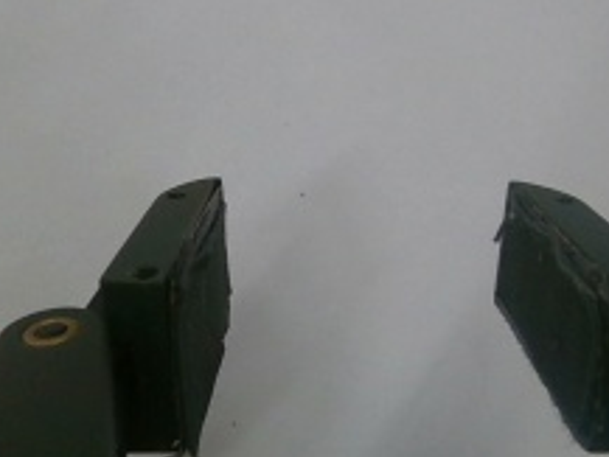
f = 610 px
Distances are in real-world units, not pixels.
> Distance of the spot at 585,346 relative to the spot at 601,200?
about 106 mm
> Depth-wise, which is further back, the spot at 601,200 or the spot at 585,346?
the spot at 601,200
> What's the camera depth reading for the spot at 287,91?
about 163 mm
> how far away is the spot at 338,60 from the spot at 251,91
about 27 mm
